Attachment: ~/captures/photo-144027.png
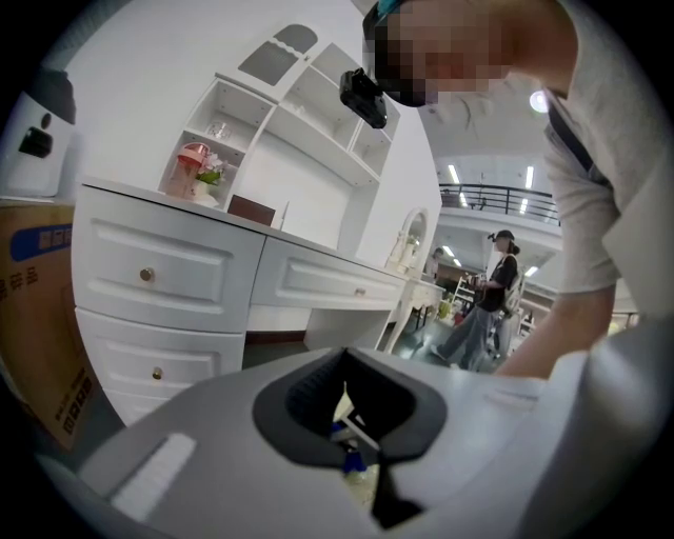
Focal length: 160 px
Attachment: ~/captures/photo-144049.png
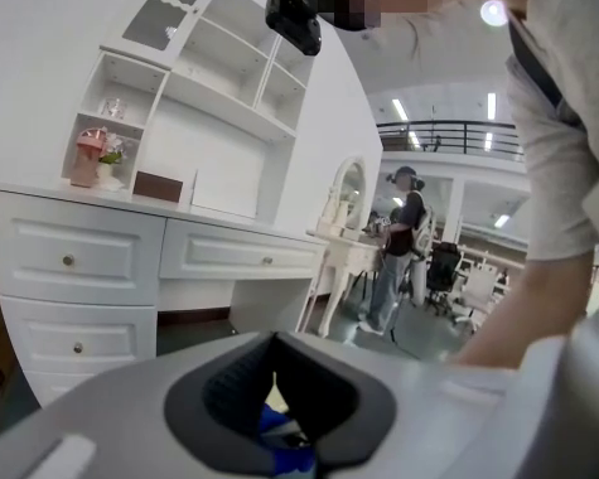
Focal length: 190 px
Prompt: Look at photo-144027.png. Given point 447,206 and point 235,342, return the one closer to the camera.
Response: Point 235,342

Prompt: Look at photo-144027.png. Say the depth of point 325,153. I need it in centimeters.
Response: Roughly 75.8 cm

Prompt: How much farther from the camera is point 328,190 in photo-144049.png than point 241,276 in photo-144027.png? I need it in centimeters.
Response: 142.3 cm

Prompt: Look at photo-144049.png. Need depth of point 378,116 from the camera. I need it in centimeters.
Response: Roughly 485.5 cm

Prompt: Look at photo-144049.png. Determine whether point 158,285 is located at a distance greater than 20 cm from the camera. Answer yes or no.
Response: Yes

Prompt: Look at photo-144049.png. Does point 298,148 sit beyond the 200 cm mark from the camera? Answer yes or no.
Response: No

